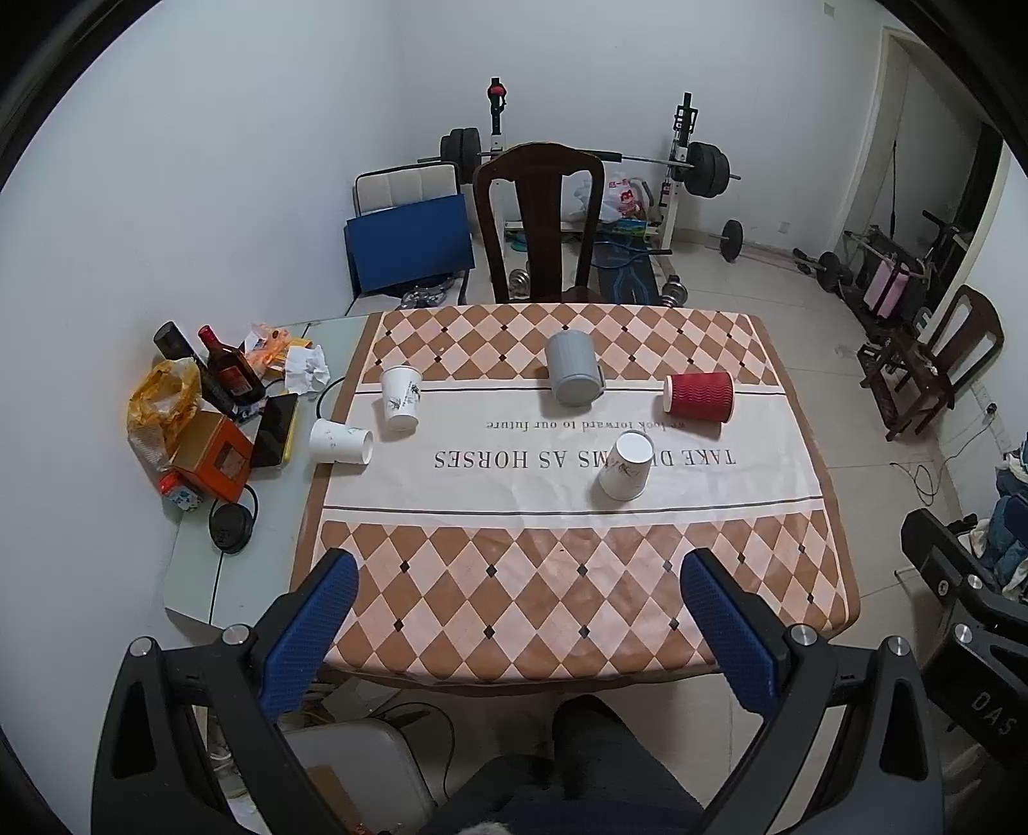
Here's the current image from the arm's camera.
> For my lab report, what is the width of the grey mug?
8.2 cm.
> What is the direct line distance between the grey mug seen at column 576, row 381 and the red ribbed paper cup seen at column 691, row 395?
18.6 cm.
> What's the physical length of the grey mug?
12.8 cm.
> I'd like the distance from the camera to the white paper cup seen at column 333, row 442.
55.5 cm.
